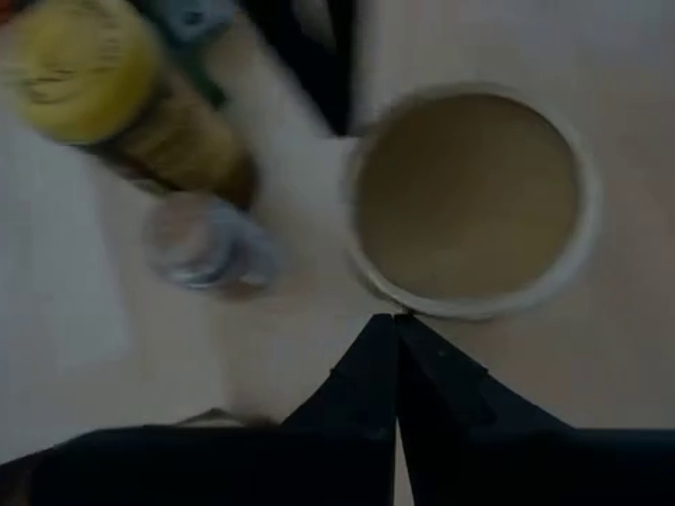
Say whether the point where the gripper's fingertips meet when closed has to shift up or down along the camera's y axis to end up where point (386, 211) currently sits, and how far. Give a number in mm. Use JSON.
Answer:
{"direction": "up", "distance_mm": 29}

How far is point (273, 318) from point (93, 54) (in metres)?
0.131

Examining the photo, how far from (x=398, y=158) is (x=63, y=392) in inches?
8.72

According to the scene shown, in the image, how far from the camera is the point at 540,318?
7.78 inches

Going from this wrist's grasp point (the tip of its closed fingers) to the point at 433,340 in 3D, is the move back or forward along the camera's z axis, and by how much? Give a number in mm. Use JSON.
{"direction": "back", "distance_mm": 21}

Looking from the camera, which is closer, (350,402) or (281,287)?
(350,402)

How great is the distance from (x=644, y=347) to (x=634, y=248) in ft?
0.141

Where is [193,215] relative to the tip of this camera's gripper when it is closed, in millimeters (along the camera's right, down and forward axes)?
(-69, -33, 68)

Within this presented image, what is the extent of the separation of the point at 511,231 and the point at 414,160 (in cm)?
2.9

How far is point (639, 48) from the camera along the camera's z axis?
0.710 ft

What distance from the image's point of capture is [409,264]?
0.108m

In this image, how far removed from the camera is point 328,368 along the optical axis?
212 millimetres

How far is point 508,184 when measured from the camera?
4.20 inches

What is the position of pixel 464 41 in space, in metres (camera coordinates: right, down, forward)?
(0.066, -0.110, 0.236)

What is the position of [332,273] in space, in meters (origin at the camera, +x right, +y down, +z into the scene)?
(-0.002, 0.010, 0.222)

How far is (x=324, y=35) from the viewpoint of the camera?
0.103 metres

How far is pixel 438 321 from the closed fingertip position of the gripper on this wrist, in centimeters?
10.4

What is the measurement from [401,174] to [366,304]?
0.112 metres

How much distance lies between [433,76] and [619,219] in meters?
0.113

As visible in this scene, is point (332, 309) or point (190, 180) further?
point (332, 309)

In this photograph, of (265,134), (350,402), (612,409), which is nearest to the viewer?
(350,402)

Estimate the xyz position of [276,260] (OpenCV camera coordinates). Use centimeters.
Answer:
(-3.0, 0.4, 22.8)

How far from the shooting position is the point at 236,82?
0.259m

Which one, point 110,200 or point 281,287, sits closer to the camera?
point 281,287

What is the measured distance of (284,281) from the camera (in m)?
0.226

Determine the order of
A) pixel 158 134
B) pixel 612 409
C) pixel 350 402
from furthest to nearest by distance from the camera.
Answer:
1. pixel 612 409
2. pixel 158 134
3. pixel 350 402

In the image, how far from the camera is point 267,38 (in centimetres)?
10.2
